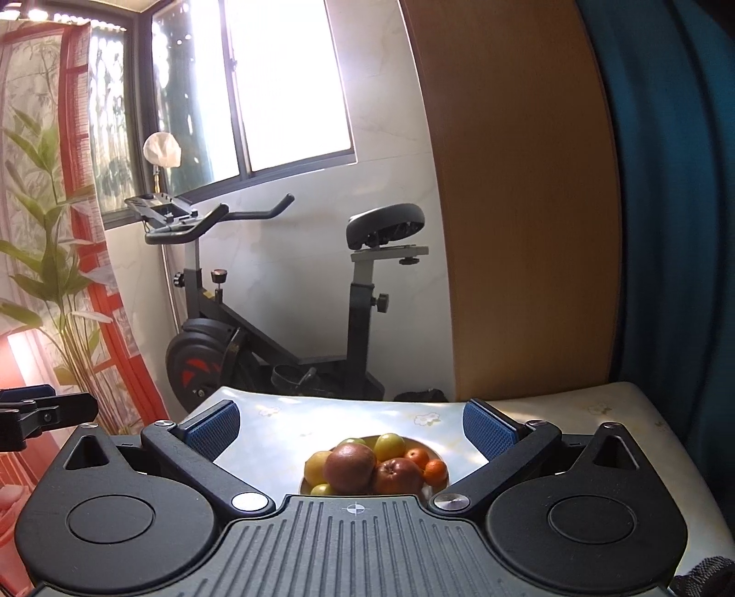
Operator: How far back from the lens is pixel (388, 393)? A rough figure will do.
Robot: 135 centimeters
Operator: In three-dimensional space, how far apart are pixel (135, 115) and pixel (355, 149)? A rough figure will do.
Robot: 120 centimeters
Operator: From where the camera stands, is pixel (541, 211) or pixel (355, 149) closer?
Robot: Pixel (541, 211)
